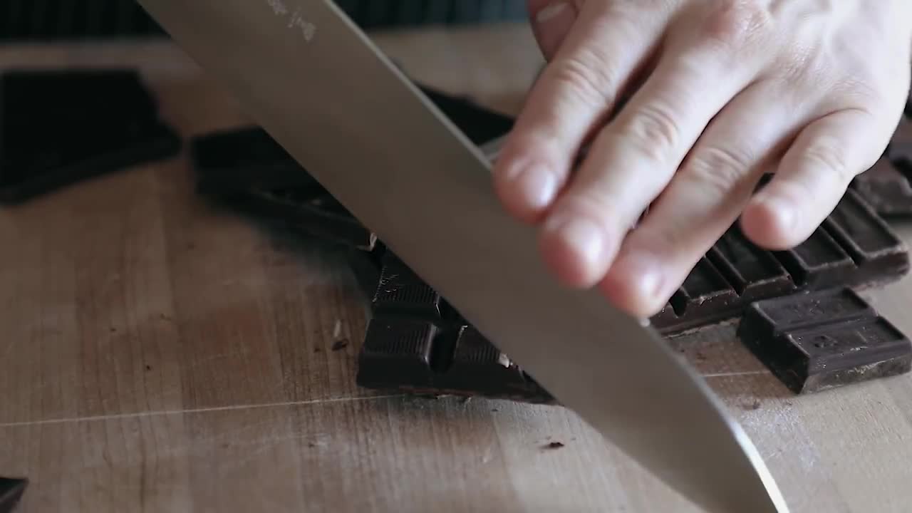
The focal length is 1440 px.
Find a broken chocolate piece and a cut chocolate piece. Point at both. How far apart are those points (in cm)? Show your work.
Broken chocolate piece: pixel (432, 344), depth ≈ 41.0 cm
Cut chocolate piece: pixel (308, 215), depth ≈ 45.8 cm
Gap across the image ≈ 5.5 cm
Depth gap = 45.8 - 41.0 = 4.8 cm
Straight-line distance = √(gap across the image² + depth gap²) = √(5.5² + 4.8²) = 7.3 cm
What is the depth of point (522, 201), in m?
0.351
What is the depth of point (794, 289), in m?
0.447
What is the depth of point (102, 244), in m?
0.467
